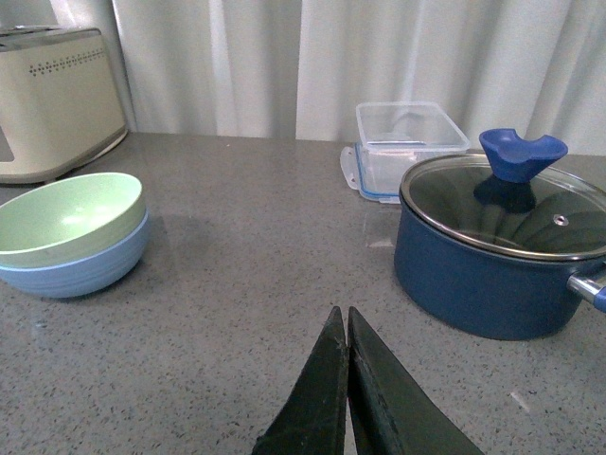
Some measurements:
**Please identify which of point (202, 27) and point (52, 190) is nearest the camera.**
point (52, 190)

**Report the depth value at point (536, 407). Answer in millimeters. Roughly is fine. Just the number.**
247

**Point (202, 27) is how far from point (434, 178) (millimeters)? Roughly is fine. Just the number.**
488

